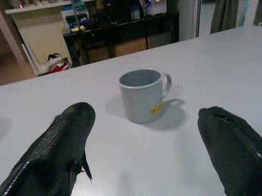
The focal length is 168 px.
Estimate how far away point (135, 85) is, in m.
0.32
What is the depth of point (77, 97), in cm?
41.4
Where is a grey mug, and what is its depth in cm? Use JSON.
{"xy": [141, 94], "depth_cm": 26.0}
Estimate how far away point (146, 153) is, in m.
0.24
